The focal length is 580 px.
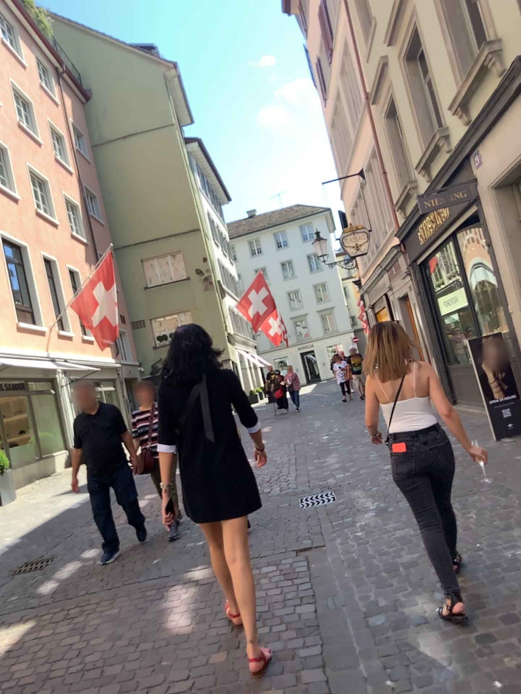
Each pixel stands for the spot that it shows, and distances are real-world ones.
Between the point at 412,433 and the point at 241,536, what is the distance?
1035mm

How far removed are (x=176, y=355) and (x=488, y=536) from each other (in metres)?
2.41

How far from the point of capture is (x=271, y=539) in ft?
15.6

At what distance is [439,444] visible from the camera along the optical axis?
3012mm

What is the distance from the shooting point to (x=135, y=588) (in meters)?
4.28

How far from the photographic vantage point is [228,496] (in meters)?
2.84

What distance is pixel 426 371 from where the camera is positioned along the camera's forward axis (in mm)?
3072

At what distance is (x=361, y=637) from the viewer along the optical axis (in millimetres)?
2850

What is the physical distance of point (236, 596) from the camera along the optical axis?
283cm

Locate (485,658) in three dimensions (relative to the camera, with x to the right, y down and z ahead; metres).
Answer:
(0.93, 1.30, 2.39)

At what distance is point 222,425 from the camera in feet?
9.51

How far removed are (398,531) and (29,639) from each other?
8.60ft

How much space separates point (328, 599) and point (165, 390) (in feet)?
5.23

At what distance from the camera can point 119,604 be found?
3.99 m

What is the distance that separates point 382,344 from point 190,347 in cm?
102

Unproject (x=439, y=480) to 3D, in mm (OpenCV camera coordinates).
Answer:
(922, 699, 2982)

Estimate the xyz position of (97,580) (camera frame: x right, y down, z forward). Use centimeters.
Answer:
(-133, 191, 467)
